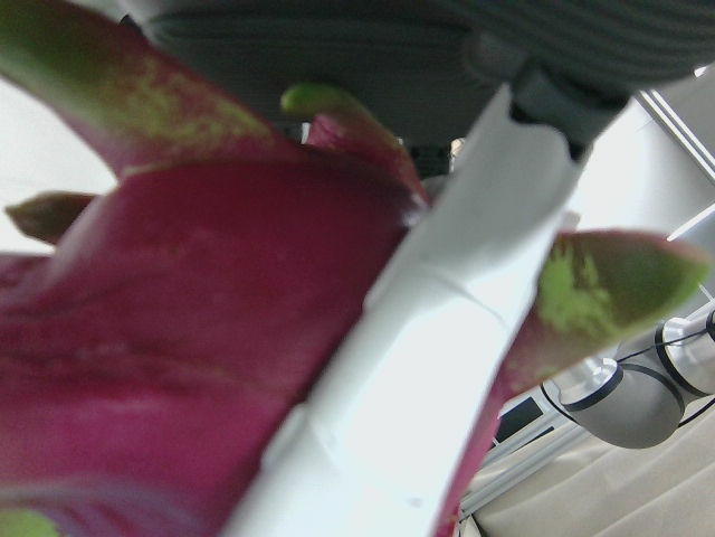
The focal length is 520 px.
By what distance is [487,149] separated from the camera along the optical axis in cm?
6.6

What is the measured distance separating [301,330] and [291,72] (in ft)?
0.167

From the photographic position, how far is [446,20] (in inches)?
3.23

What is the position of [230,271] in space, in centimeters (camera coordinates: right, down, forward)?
(-1.7, 0.1, 6.8)

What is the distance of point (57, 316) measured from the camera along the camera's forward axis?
0.218 feet

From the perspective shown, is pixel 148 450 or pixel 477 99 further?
pixel 477 99

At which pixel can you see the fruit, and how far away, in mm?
(168, 336), 65 mm

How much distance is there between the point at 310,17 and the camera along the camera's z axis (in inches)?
3.30

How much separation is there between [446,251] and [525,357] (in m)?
0.026

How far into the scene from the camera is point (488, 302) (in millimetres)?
64

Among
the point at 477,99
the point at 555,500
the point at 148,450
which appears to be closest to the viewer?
the point at 148,450

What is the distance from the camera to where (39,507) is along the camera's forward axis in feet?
0.213

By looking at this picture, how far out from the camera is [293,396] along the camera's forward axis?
66mm

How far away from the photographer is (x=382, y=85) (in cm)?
9.4

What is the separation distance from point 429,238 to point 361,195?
1.5 centimetres

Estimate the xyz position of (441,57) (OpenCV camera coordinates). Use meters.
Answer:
(0.014, -0.035, 0.087)

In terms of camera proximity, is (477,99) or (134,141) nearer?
(134,141)
